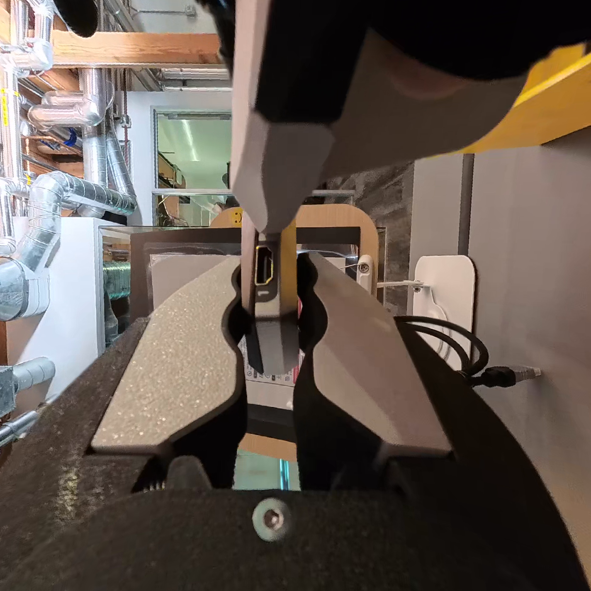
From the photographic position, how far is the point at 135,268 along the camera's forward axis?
585 millimetres

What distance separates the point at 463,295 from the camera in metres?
0.435

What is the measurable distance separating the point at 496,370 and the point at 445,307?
0.578 feet

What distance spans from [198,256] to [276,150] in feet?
1.385

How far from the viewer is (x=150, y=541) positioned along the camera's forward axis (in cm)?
4.7

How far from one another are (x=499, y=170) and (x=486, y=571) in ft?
1.368

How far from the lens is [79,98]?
2813 millimetres

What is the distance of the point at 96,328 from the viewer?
2689 millimetres

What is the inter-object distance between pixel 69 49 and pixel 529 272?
3.474 metres

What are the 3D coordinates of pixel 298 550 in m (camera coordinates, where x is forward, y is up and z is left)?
(0.048, -0.035, 0.000)

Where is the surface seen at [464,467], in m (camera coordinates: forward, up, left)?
(0.063, -0.031, -0.030)

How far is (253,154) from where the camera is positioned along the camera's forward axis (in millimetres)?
62

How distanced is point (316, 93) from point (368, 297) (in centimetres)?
6.8

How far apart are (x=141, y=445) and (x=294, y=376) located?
0.391m

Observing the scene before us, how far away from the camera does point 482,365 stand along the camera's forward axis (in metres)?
0.334

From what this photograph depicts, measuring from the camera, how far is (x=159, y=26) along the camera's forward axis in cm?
425.3

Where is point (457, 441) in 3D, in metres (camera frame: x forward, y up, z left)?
(0.067, -0.028, -0.031)

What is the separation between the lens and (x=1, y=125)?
2.356 m
